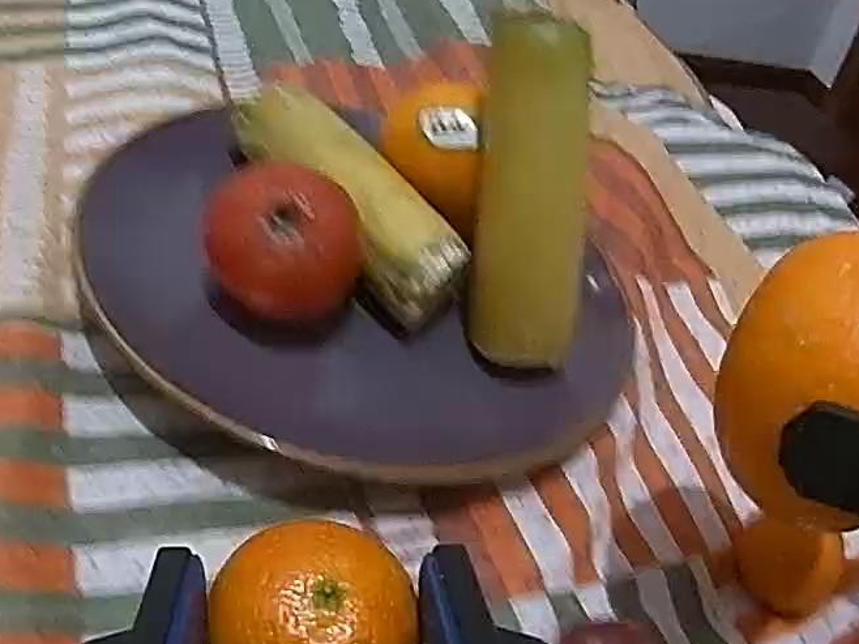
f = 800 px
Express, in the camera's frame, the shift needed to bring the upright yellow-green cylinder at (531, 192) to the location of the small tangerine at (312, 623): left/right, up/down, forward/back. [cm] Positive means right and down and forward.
[-6.6, 8.9, -12.7]
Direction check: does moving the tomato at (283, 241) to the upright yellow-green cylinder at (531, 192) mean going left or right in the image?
right
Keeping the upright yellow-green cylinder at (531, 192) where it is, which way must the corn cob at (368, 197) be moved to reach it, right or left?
right
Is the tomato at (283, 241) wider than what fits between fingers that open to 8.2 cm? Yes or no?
no
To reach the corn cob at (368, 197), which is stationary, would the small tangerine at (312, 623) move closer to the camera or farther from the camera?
farther
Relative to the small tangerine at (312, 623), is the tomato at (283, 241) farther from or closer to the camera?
farther
